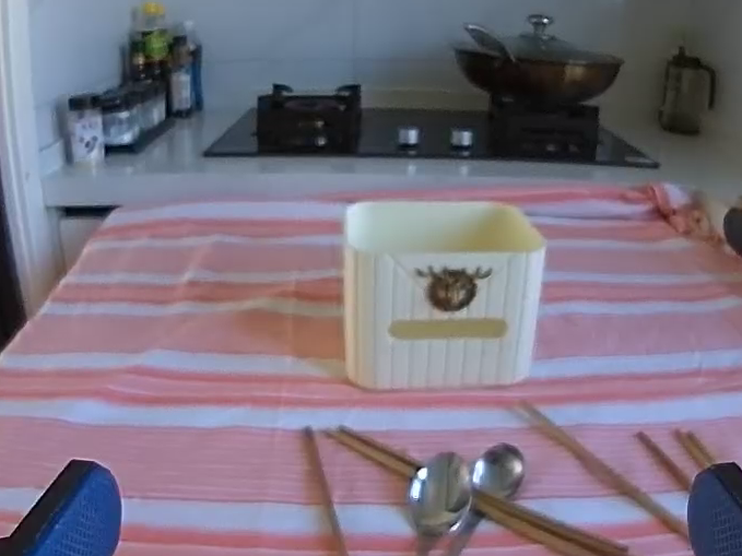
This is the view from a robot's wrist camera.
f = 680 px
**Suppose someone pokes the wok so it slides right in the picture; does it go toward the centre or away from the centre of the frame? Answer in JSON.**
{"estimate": "away from the centre"}

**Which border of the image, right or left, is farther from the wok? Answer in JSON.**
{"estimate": "left"}

